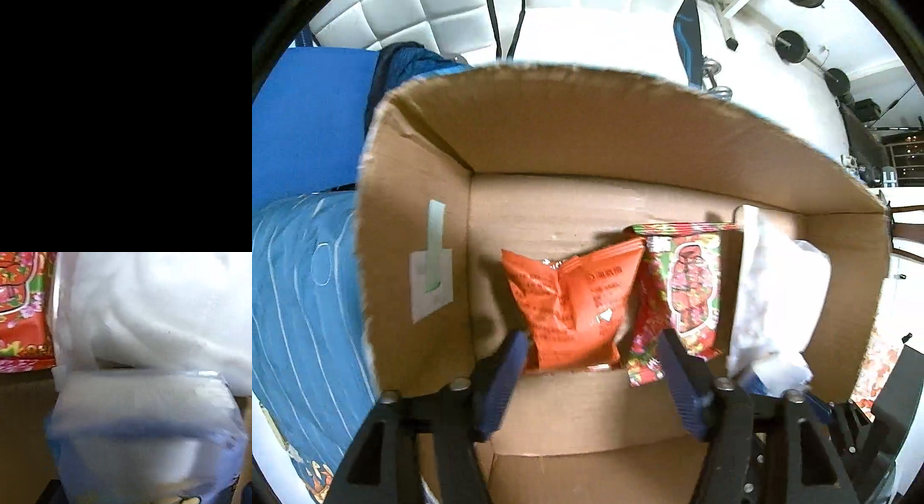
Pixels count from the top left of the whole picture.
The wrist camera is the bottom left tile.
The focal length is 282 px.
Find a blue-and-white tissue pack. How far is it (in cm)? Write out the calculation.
Pixel: (148, 460)
Endpoints: (56, 465), (243, 455)
Span in pixels = sqrt((243 - 56)**2 + (465 - 455)**2) = 187 px
Physical span ~ 6.7 cm
Distance from the camera = focal length * physical span / span in pixels = 282 * 6.7 / 187 = 10.1 cm
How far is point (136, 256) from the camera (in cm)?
9.4
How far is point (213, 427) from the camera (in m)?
0.090
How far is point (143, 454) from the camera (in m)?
0.094
